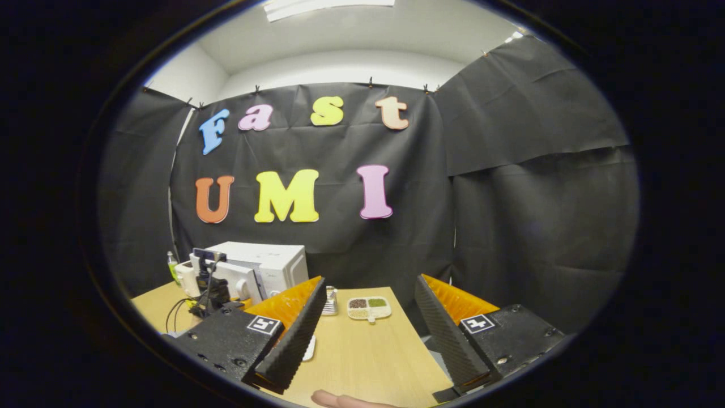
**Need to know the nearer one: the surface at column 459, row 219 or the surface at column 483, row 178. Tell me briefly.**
Should be the surface at column 483, row 178.

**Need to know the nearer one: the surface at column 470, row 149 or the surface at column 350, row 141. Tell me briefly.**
Should be the surface at column 470, row 149.

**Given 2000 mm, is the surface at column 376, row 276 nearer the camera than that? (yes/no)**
Yes.

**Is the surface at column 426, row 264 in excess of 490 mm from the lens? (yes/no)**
Yes.

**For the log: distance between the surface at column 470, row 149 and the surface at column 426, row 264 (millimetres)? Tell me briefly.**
About 857 mm apart.

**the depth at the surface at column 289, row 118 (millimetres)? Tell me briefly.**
That's 1019 mm.

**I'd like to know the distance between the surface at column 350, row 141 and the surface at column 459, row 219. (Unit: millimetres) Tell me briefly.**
They're about 879 mm apart.

